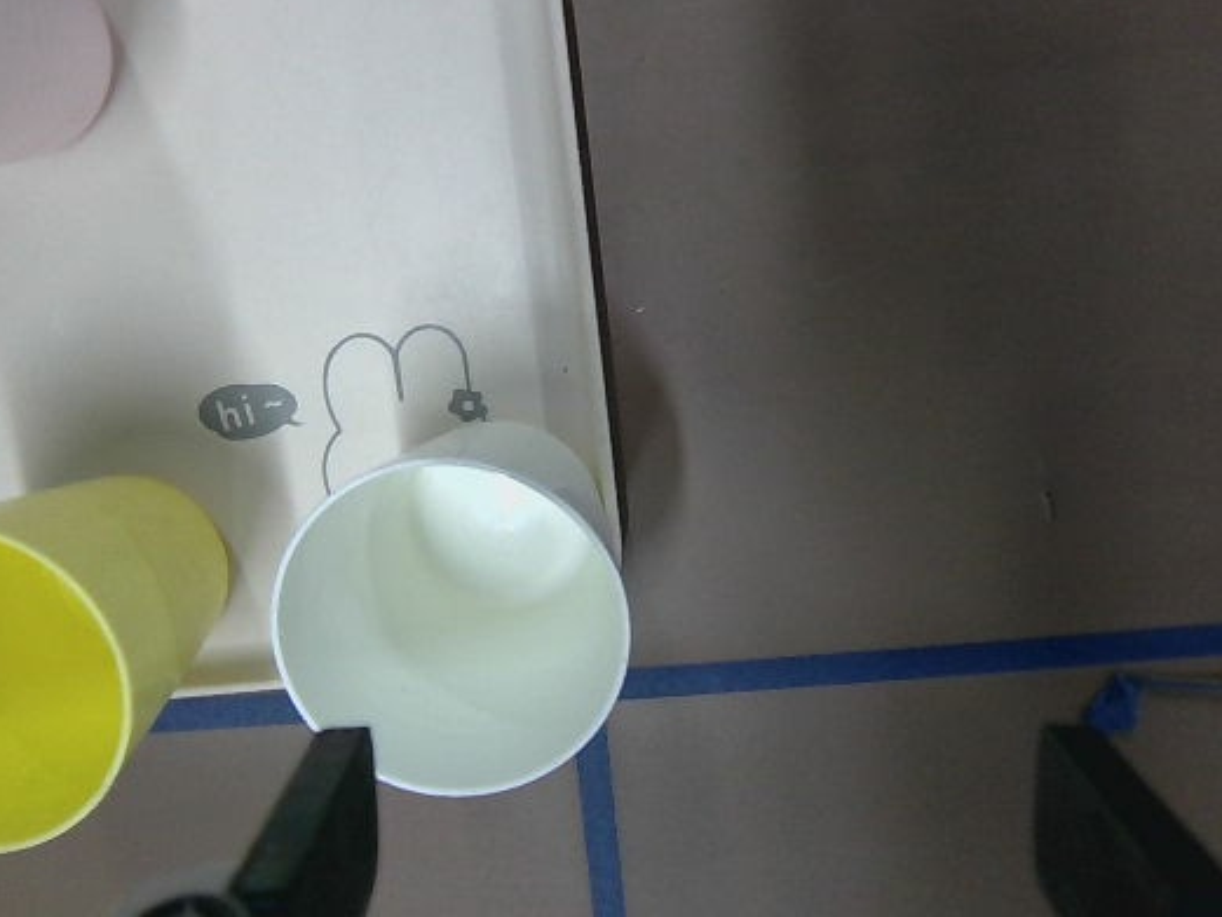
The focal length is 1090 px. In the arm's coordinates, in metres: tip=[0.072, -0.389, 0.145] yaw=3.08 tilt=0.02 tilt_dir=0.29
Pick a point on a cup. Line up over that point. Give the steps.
Cup: at (45, 617)
Spot straight below the gripper: (689, 493)
Gap right in the picture ≈ -0.172 m
Gap up in the picture ≈ -0.023 m
Picture right, in the arm's axes = (cos(yaw), sin(yaw)) = (cos(3.08), sin(3.08)) = (-0.998, 0.062)
Picture up, in the arm's axes = (-sin(yaw), cos(yaw)) = (-0.062, -0.998)
Move = gap right · picture right + gap up · picture up = -0.172 · (-0.998, 0.062) + (-0.023) · (-0.062, -0.998) = (0.173, 0.012) m
Target = tip + move = (0.072, -0.389) + (0.173, 0.012) = (0.245, -0.377) m
Distance to move = √(0.173² + 0.012²) = 0.173 m
Lined up already (within 0.02 m)? 0.173 ≥ 0.02, so no
